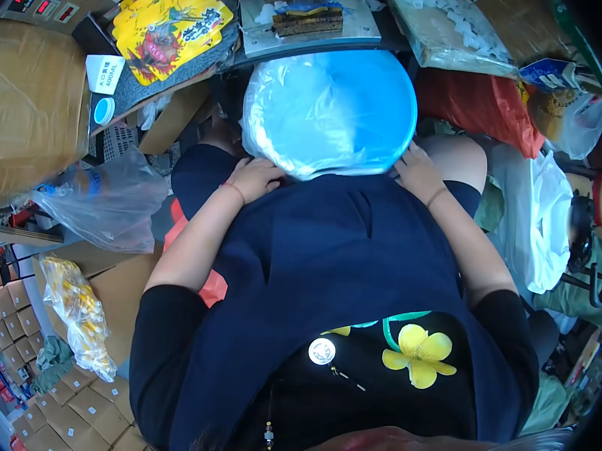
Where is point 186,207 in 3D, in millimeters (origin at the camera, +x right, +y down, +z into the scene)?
(-264, -41, 493)

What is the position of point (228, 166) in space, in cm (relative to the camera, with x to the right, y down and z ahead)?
(-16.2, -13.5, 49.8)

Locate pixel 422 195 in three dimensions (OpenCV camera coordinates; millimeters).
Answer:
(231, -56, 396)

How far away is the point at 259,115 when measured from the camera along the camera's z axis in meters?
0.46

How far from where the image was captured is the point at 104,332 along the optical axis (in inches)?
23.58

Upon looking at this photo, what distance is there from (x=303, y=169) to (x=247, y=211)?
0.499 feet

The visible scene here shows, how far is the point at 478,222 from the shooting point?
0.74 meters

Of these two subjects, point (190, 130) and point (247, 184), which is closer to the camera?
point (247, 184)

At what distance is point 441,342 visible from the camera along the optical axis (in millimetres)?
179

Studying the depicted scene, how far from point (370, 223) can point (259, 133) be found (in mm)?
310

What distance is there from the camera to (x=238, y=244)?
387 millimetres

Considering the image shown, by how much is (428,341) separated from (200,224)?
0.38 m

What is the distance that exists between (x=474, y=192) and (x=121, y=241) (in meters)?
1.03

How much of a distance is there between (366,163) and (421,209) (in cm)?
15.3

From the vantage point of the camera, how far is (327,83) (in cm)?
62.1

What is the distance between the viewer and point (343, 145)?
0.73 meters

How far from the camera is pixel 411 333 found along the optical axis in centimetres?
19.5

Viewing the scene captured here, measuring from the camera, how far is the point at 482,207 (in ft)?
2.35

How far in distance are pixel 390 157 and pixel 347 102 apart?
0.879ft
